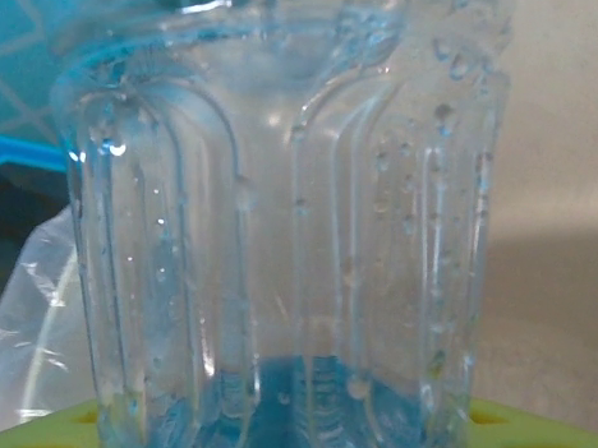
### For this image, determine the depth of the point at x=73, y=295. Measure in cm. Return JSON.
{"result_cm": 14.2}

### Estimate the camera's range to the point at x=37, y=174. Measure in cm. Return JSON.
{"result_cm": 27.5}

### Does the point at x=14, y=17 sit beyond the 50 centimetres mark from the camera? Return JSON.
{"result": false}

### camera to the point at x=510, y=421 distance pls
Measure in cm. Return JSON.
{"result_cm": 7.6}

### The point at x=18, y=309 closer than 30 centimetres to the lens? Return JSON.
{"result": true}

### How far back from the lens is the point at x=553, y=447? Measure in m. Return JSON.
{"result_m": 0.069}

